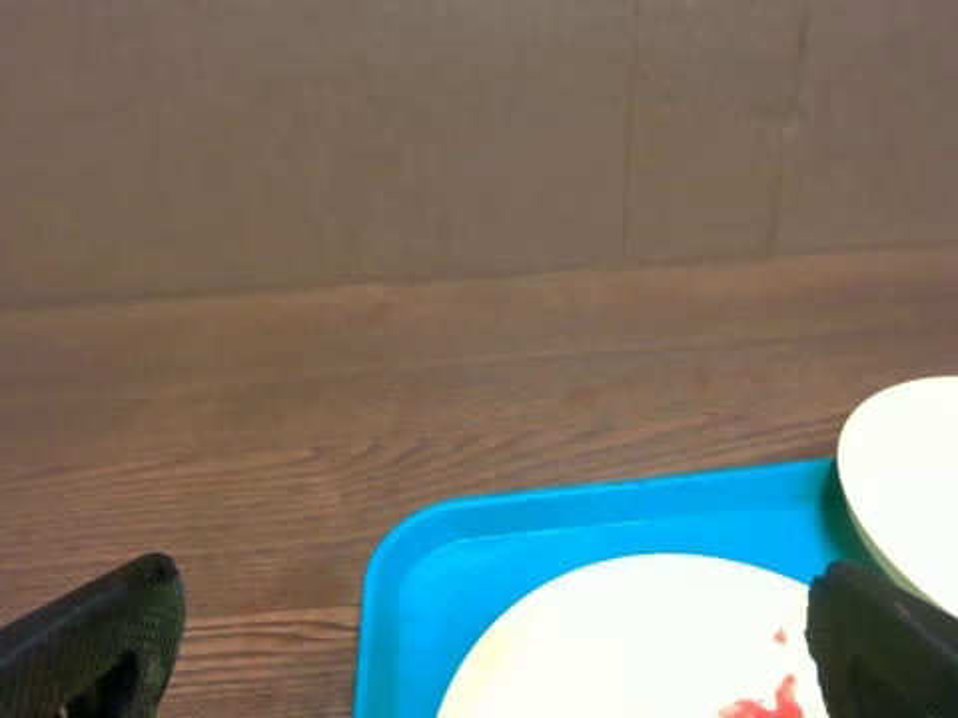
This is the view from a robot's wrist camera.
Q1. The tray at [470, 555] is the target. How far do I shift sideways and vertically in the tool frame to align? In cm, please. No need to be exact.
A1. 1 cm to the left, 15 cm down

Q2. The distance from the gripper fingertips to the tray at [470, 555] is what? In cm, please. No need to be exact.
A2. 23 cm

